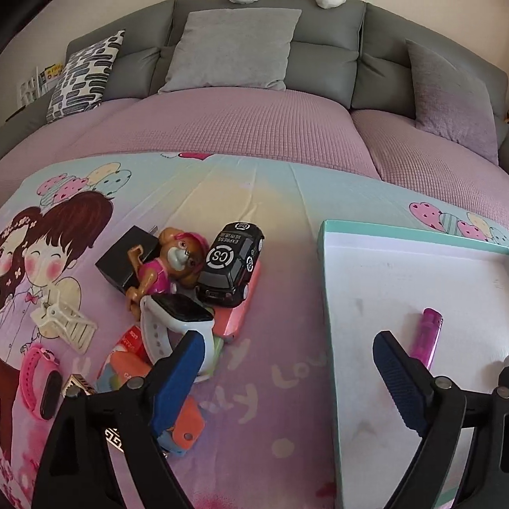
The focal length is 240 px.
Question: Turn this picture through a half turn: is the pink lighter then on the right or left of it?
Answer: Left

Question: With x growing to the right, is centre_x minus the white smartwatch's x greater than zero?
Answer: Yes

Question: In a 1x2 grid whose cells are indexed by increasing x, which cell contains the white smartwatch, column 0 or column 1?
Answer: Column 0

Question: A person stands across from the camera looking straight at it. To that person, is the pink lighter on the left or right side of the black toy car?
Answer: Left

